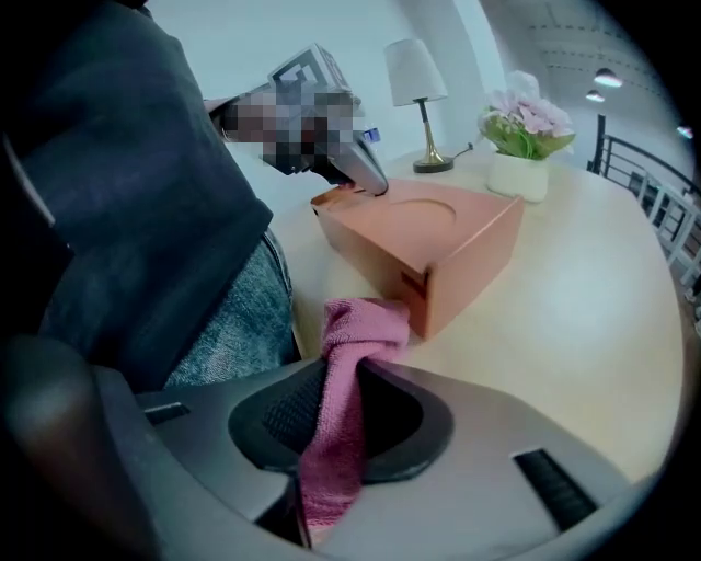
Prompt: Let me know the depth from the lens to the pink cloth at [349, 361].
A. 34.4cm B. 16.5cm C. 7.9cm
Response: C

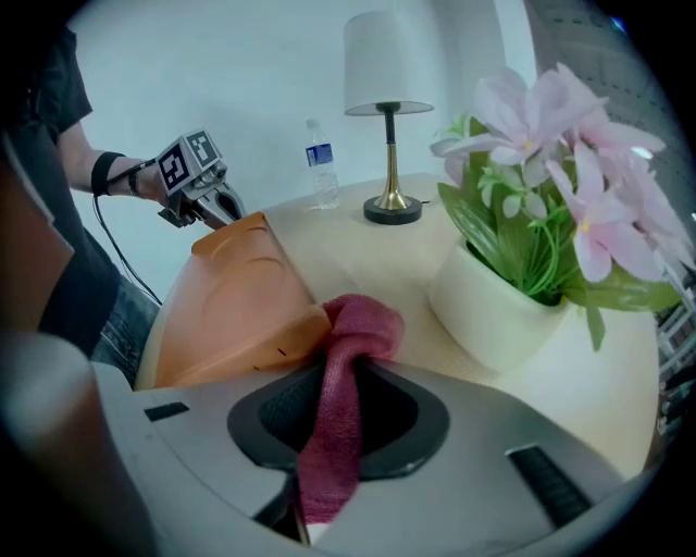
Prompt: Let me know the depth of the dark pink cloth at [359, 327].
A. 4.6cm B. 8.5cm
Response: B

